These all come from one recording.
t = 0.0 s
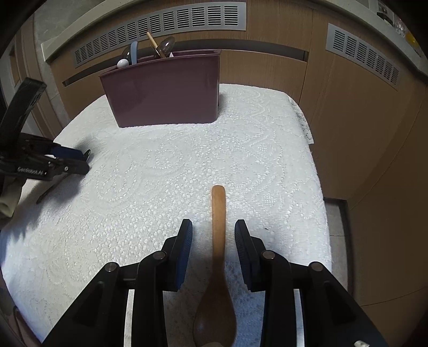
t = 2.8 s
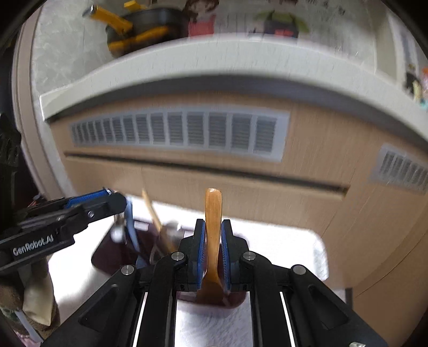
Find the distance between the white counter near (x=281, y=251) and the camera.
27.0 centimetres
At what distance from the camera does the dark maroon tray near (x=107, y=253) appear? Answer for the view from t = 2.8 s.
16.3 centimetres
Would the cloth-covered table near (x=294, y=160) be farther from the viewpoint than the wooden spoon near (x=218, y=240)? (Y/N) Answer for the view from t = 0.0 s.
Y
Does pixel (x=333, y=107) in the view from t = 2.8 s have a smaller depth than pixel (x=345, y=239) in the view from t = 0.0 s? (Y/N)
Y
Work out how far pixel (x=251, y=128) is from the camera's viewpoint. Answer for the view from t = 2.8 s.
23.5 centimetres
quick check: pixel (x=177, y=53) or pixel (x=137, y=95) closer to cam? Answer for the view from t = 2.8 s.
Pixel (x=177, y=53)
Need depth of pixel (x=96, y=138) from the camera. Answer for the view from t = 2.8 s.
33.7 centimetres
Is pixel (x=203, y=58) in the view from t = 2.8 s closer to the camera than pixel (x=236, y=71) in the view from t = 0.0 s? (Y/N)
Y
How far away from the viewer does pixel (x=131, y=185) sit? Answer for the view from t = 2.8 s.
39.0 centimetres
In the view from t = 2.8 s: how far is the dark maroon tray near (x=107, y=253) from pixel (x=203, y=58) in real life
28.2 centimetres
